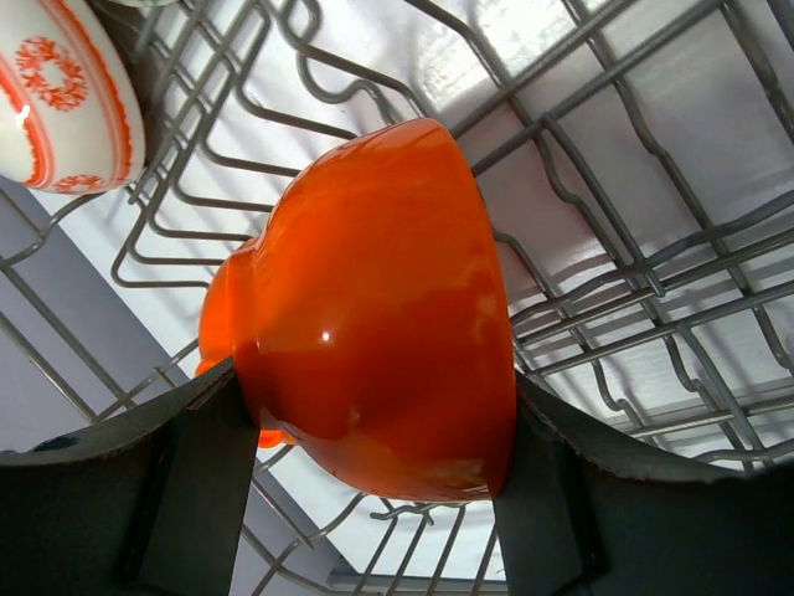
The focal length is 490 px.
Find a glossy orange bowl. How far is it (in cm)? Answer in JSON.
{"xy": [360, 317], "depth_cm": 9.8}
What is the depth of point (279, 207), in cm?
12.1
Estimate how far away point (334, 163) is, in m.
0.114
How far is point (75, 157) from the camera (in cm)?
21.5
